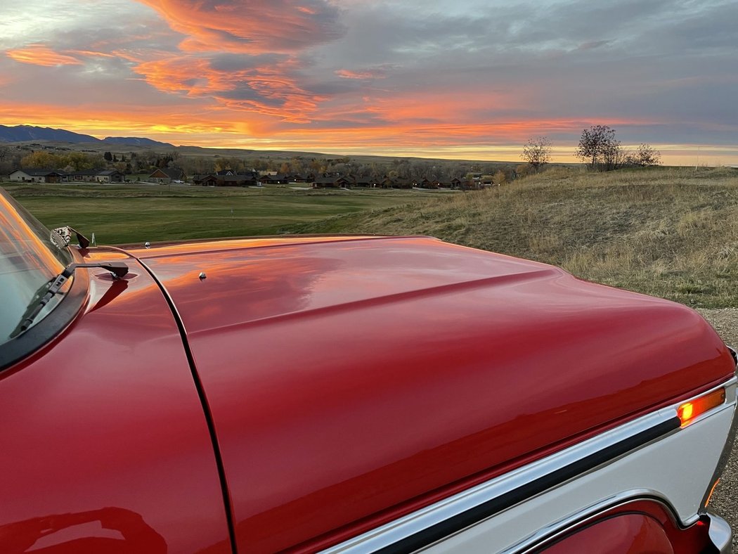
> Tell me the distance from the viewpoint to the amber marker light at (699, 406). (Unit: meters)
approx. 1.59 m
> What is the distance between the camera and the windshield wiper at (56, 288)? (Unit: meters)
approx. 1.58 m
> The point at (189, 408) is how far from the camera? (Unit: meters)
approx. 1.55 m
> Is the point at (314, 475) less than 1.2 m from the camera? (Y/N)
N
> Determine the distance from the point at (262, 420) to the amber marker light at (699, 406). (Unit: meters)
approx. 0.86 m
